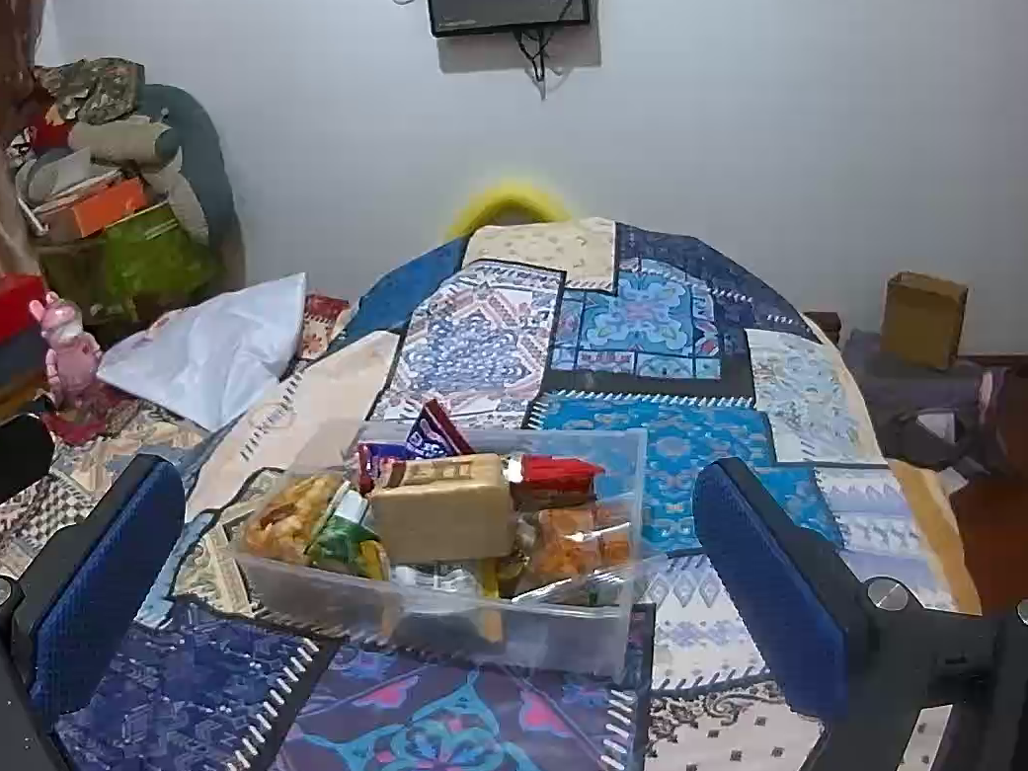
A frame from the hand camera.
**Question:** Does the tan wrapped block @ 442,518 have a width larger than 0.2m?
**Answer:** Nope.

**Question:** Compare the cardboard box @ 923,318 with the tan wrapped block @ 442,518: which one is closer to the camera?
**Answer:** tan wrapped block

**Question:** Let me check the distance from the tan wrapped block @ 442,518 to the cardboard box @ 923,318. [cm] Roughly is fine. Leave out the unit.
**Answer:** 131

